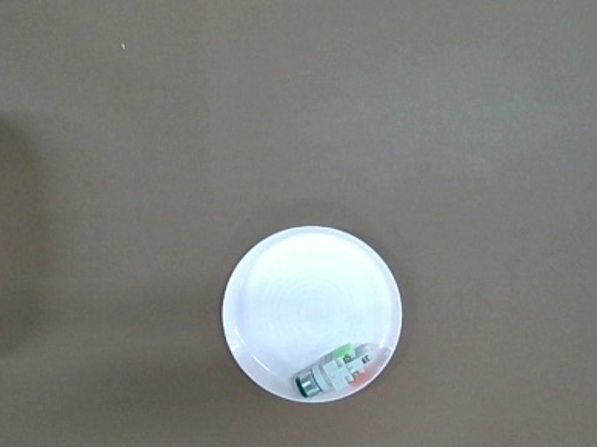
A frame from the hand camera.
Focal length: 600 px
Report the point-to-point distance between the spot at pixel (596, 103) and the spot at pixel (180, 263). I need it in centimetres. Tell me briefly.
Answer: Roughly 45.9 cm.
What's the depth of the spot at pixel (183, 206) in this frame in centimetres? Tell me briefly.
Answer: Somewhere near 63.1 cm.
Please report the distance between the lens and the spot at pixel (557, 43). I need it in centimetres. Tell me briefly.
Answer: Depth: 58.7 cm.
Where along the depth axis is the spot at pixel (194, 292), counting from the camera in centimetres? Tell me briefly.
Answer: Close to 63.5 cm.
